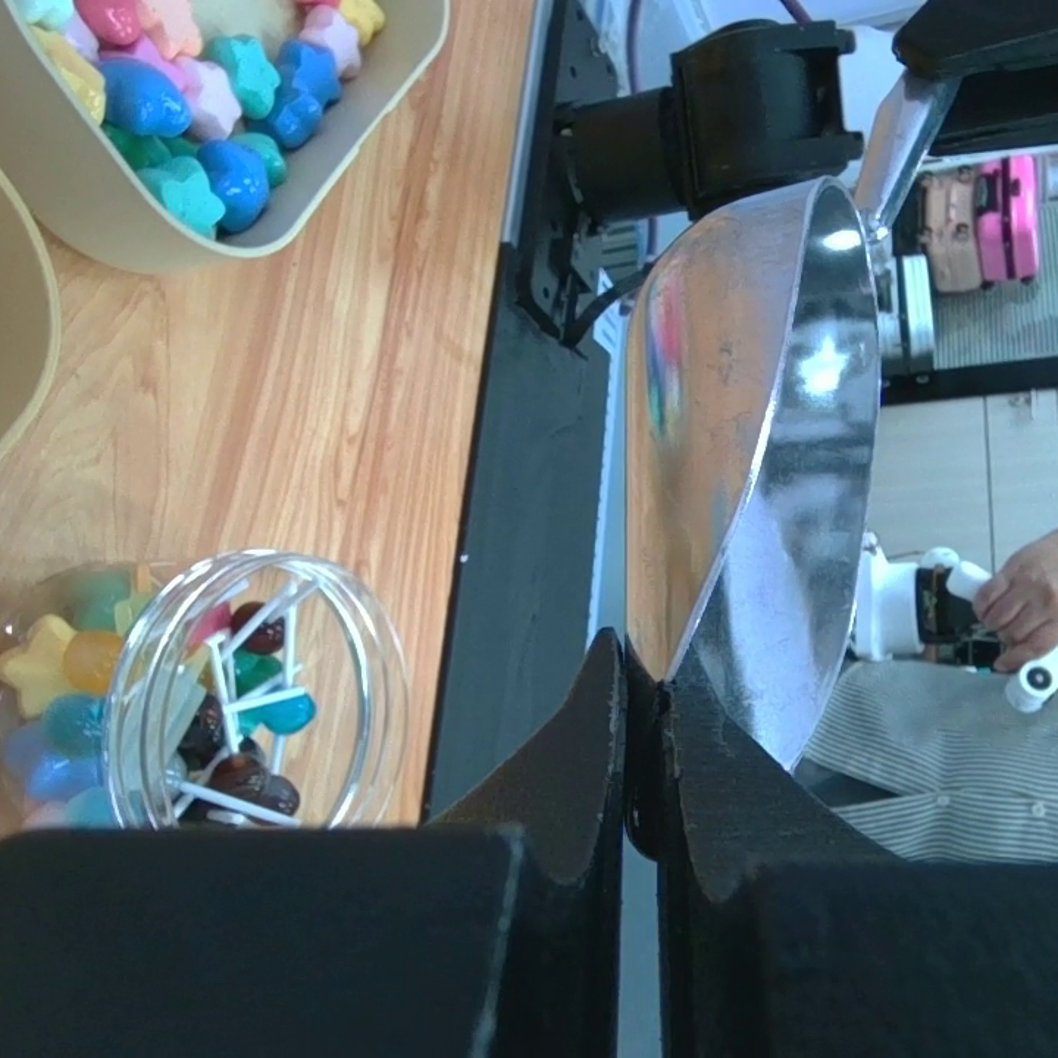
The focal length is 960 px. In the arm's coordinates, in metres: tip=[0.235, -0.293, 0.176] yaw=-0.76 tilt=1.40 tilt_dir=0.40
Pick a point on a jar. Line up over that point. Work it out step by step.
Jar: at (197, 707)
Going straight down, the gripper lands at: (1, 687)
Offset right in the picture ≈ 0.030 m
Offset up in the picture ≈ -0.003 m
Picture right, in the arm's axes = (cos(yaw), sin(yaw)) = (cos(-0.76), sin(-0.76)) = (0.725, -0.689)
Picture up, in the arm's axes = (-sin(yaw), cos(yaw)) = (0.689, 0.725)
Move = offset right × picture right + offset up × picture up = 0.030 × (0.725, -0.689) + (-0.003) × (0.689, 0.725) = (0.020, -0.023) m
Goal = tip + move = (0.235, -0.293) + (0.020, -0.023) = (0.255, -0.316) m
Distance to move = √(0.020² + (-0.023)²) = 0.030 m
Already lined up (within 0.02 m)? 0.030 ≥ 0.02, so no
